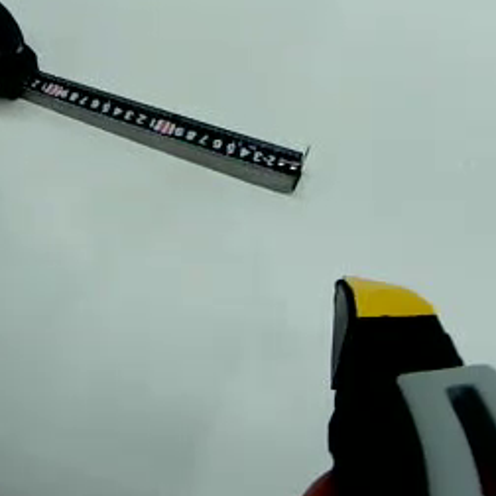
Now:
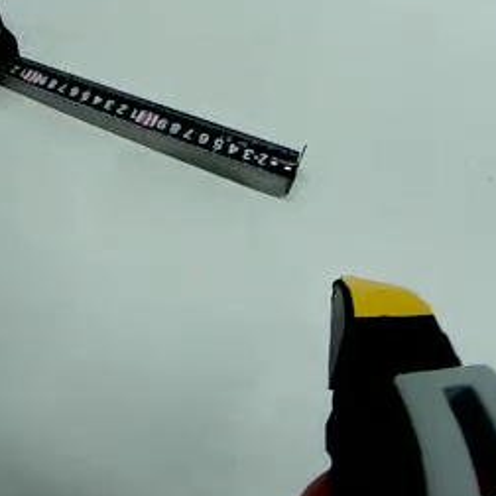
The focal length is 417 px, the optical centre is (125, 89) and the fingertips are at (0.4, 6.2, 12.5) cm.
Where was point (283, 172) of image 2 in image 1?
[289, 171]
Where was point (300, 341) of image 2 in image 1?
[300, 337]
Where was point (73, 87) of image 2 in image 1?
[94, 99]
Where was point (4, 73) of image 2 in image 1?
[26, 87]
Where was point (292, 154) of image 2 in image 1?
[296, 155]
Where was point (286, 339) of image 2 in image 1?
[286, 335]
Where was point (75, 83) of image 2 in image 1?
[96, 96]
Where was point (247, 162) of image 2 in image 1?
[257, 164]
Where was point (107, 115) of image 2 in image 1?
[127, 124]
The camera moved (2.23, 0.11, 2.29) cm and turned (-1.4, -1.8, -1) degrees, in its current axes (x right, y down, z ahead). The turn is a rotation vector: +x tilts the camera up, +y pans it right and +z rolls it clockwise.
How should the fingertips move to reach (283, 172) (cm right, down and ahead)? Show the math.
Same point in image 1: (289, 171)
Lens distortion: too large to triangulate
Depth ≈ 23.2 cm
Right of the camera ≈ 9.3 cm
Down from the camera ≈ 4.9 cm
From the fingertips = (right, down, depth) - fingertips = (9.3, 4.9, 23.2) - (0.4, 6.2, 12.5) = (8.9, -1.3, 10.7) cm
Would closing now pinch that exact spot? no
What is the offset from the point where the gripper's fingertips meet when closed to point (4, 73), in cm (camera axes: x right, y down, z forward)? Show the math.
Same point in image 1: (26, 87)
Lens distortion: small
Corrected for the turn = (26, 87) rotated by (1.4, 1.8, 1) degrees = (40, 75)
Shift in x = 40 - 4 = 36 px
Pixels from centre = 40 - 125 = -85 px
Depth = (focal length * move right - pixels from centre * move ahead) / shift = (417 * 2.23 - (-85) * 2.29) / 36 = (929.91 - (-194.65)) / 36 = 1124.56 / 36 = 31.2 cm
Right of the camera ≈ -9.3 cm
Down from the camera ≈ -1.2 cm
From the fingertips = (right, down, depth) - fingertips = (-9.3, -1.2, 31.2) - (0.4, 6.2, 12.5) = (-9.7, -7.4, 18.7) cm
Would closing now pinch that exact spot? no
